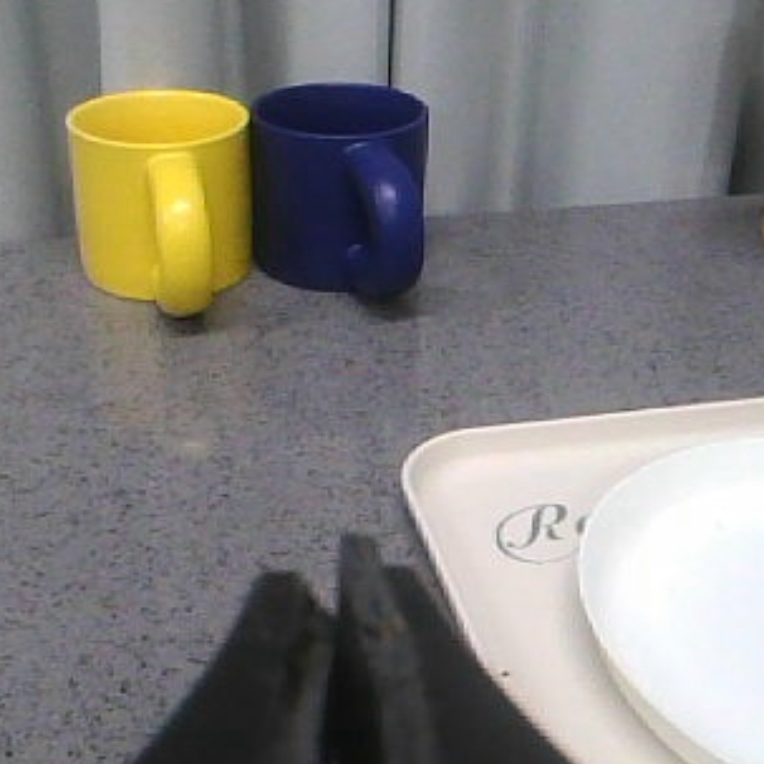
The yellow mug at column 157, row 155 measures 0.083 metres across.
